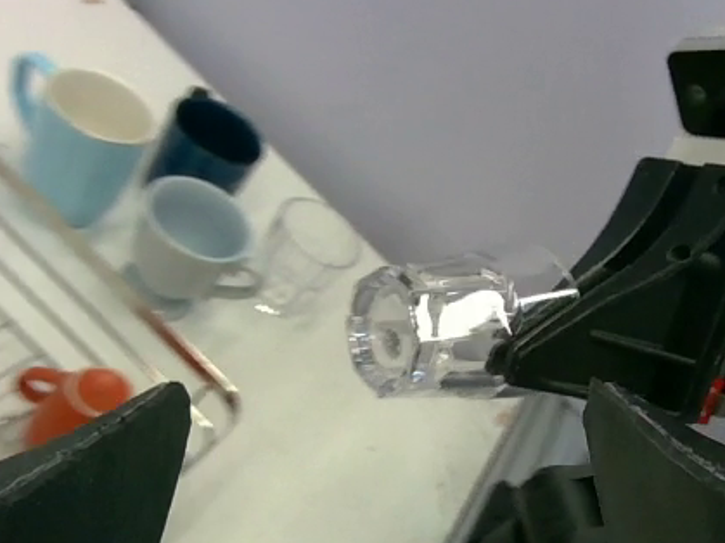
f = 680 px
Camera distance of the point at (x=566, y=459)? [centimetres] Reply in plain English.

Along the camera's viewing axis, the point at (x=566, y=459) is 75.7 cm out.

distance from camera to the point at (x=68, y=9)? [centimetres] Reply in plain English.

Along the camera's viewing axis, the point at (x=68, y=9) is 78.9 cm out.

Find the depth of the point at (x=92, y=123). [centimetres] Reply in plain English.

In camera coordinates, the point at (x=92, y=123) has a depth of 57.0 cm.

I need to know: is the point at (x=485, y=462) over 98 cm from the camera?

no

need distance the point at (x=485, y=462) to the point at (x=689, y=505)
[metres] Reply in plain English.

Going straight from the point at (x=485, y=462) to the point at (x=689, y=505) covers 0.621 m.

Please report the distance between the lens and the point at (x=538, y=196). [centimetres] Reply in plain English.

The distance between the lens and the point at (x=538, y=196) is 75.7 cm.

